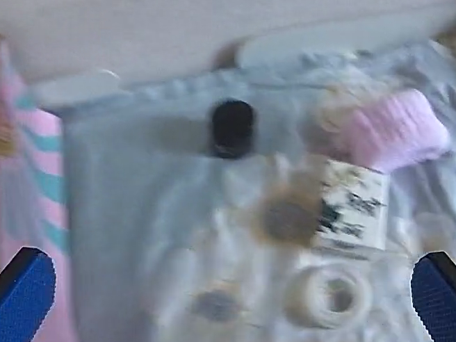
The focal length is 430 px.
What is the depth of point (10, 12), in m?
0.270
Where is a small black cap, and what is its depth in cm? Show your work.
Position in the image: (232, 119)
Opposite edges: (232, 100), (232, 158)
Apparent span = 158 - 100 = 58 px
Physical span ≈ 4.3 cm
Distance from the camera = focal length × physical span / apparent span = 430 × 4.3 / 58 = 31.9 cm
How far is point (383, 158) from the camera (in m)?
0.288
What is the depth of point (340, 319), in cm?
24.5
